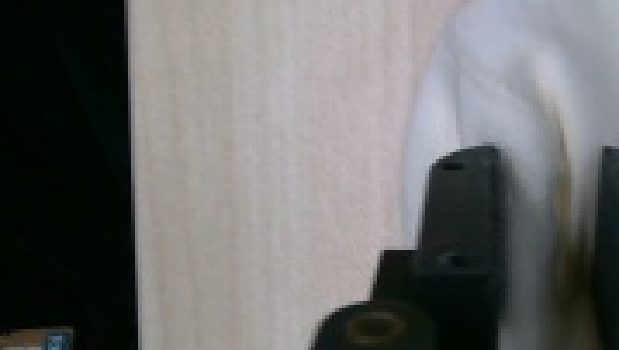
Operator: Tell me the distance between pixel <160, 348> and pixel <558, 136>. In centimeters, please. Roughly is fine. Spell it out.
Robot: Nine centimetres.
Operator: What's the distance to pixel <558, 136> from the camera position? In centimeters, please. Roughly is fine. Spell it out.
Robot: Ten centimetres.
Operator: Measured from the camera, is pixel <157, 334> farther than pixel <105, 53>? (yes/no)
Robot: No.
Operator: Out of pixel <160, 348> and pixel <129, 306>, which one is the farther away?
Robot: Pixel <129, 306>.
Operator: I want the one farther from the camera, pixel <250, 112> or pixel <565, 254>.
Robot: Pixel <250, 112>.
